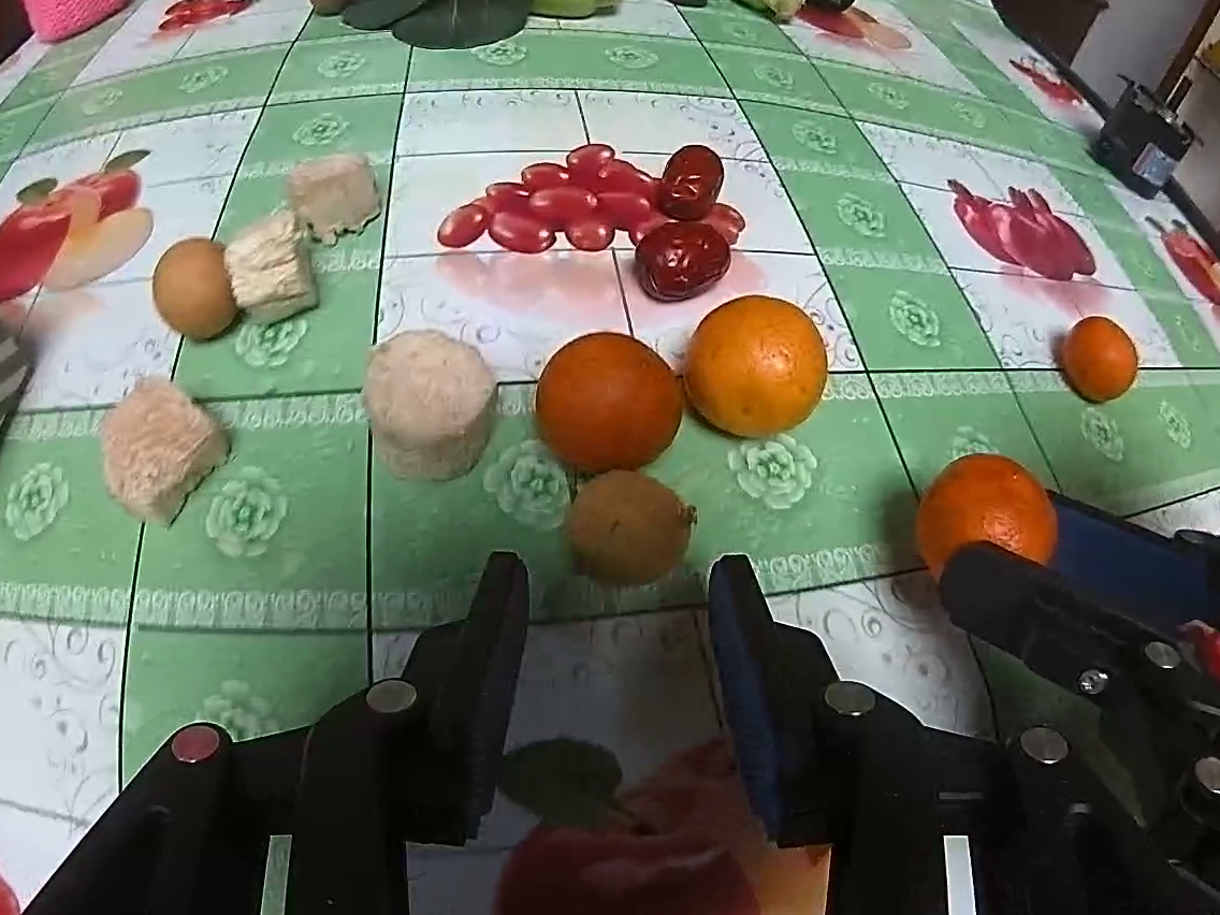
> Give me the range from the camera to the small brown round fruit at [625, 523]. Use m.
0.132 metres
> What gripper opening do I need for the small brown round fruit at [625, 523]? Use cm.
2.5 centimetres
